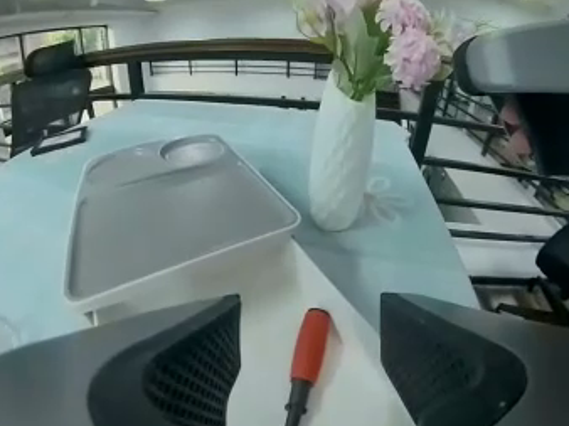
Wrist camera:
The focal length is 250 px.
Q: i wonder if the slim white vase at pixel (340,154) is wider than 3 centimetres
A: Yep
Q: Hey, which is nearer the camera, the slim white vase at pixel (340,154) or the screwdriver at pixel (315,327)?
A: The screwdriver
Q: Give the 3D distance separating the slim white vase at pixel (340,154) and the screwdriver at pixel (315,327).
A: About 175 millimetres
